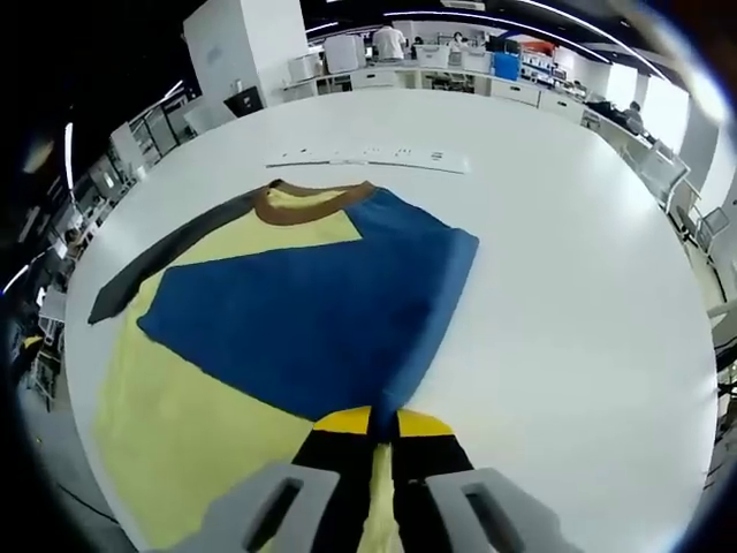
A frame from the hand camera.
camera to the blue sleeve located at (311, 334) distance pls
14.4 cm
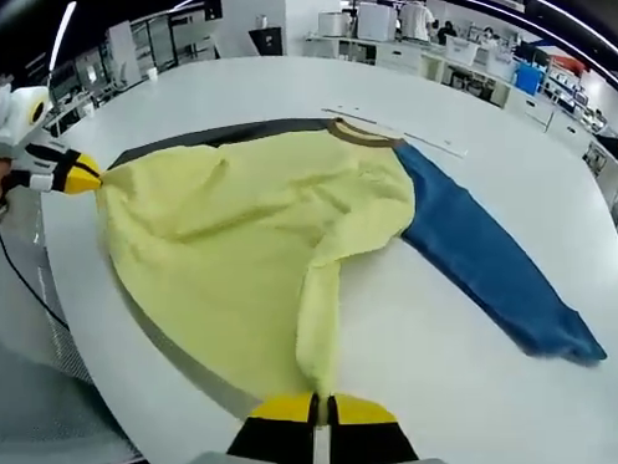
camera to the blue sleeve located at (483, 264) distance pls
23.2 cm
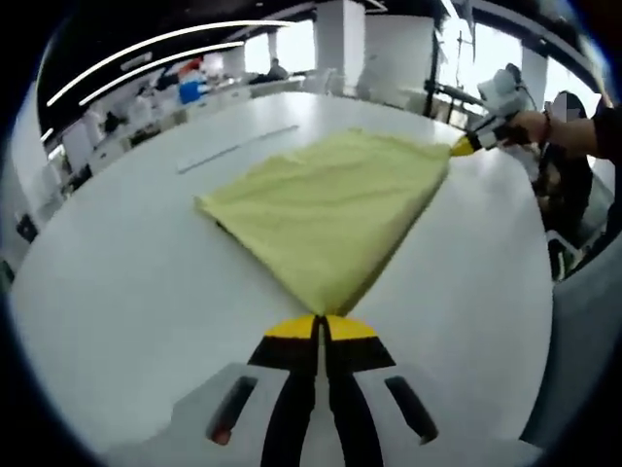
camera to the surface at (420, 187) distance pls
23.9 cm
